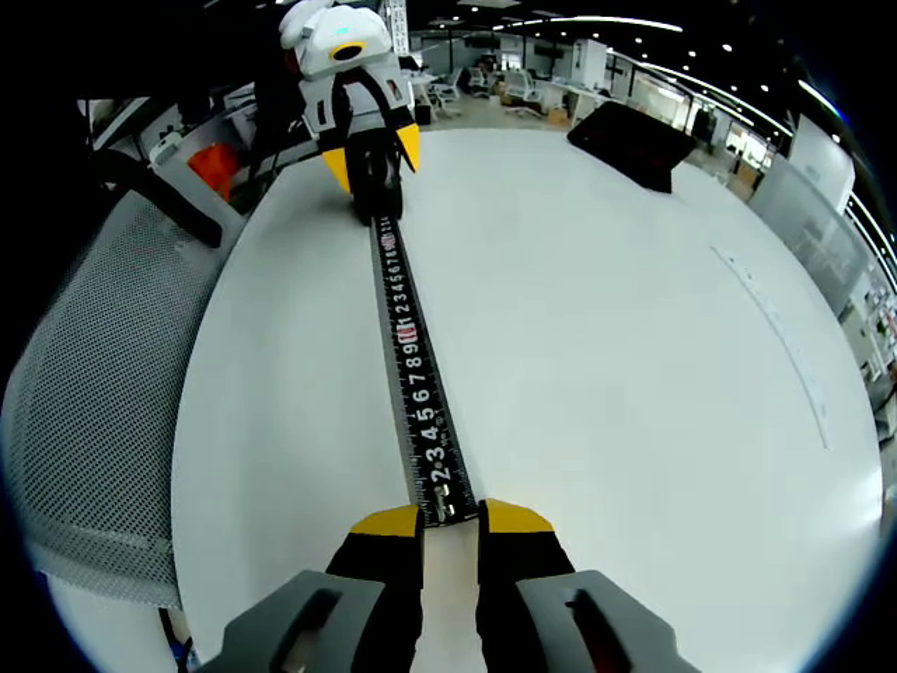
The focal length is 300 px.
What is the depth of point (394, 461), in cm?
14.0
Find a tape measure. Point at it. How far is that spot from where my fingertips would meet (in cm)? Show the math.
Where the fingertips would meet: at (461, 492), depth ~ 12.5 cm
Tape measure: at (430, 452), depth ~ 13.2 cm
Forward = object depth - fingertip depth = 13.2 - 12.5 = 0.7 cm
Right of the fingertips ~ -1.4 cm
Down from the fingertips ~ -1.8 cm
Distance = sqrt(forward**2 + right**2 + down**2) = sqrt(0.7**2 + (-1.4)**2 + (-1.8)**2) = 2.4 cm
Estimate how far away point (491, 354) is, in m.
0.173
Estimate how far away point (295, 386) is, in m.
0.164
